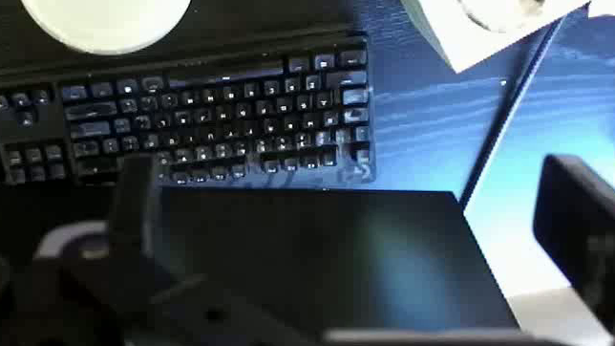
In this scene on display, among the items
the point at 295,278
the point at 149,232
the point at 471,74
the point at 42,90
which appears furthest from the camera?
the point at 471,74

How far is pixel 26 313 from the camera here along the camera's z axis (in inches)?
4.22

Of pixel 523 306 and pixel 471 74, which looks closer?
pixel 471 74

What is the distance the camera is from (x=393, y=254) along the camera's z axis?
22.35 inches

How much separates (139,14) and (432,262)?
0.298 meters

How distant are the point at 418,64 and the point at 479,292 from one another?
0.246m

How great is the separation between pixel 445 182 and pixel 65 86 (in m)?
0.406

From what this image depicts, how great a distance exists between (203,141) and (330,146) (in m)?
0.120

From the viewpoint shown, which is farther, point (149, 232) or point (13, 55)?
point (13, 55)

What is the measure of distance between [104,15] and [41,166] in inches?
11.19

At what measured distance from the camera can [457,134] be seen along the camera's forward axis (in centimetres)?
74.0

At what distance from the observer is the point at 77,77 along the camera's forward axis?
23.75 inches

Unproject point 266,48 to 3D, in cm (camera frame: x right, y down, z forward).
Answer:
(-3.8, -11.6, 64.3)

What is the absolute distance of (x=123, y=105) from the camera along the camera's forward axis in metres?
0.619

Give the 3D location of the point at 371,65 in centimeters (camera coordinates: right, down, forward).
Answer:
(6.1, -10.4, 67.9)

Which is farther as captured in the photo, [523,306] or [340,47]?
[523,306]

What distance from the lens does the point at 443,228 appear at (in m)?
0.599

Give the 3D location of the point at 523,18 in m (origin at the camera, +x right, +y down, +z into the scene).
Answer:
(0.160, -0.116, 0.541)

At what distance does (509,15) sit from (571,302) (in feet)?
1.520

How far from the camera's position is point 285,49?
64.4 centimetres

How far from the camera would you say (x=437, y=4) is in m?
0.514

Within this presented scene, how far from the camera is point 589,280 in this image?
15.0cm

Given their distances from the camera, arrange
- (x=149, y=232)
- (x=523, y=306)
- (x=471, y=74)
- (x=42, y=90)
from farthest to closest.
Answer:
(x=523, y=306), (x=471, y=74), (x=42, y=90), (x=149, y=232)
